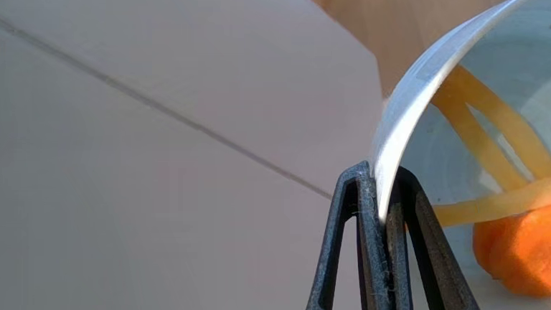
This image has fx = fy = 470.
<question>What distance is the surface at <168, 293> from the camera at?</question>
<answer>It's about 343 mm away.</answer>
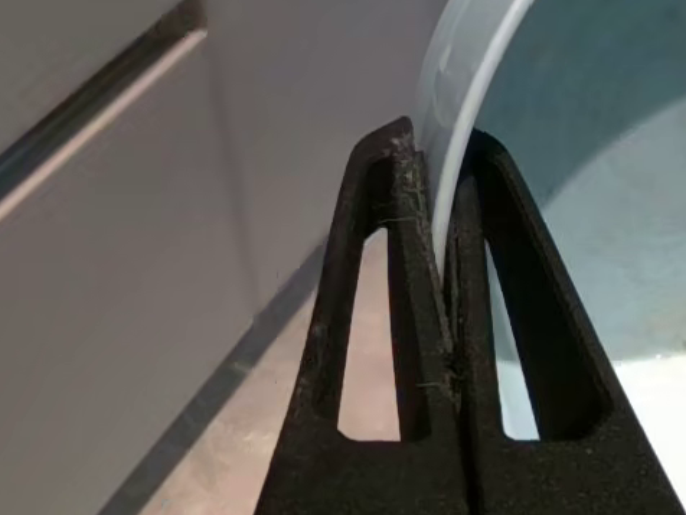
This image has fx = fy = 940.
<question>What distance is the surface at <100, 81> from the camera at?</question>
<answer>It's about 516 mm away.</answer>
